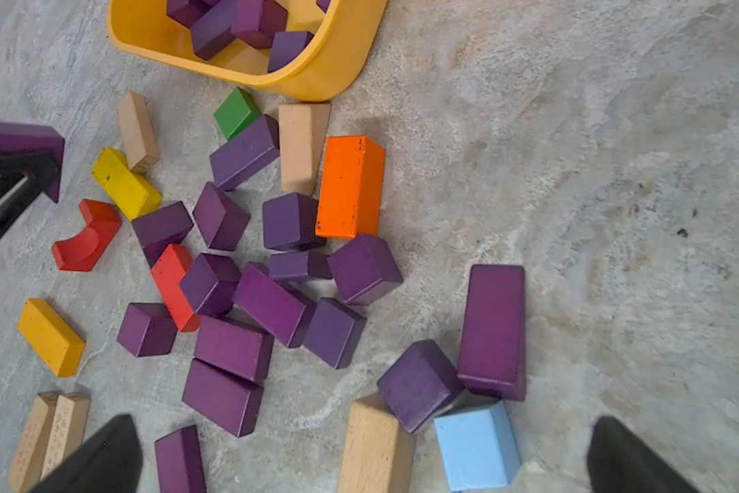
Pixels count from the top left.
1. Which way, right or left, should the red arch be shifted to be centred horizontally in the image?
right
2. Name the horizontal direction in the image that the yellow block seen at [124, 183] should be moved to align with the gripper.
right
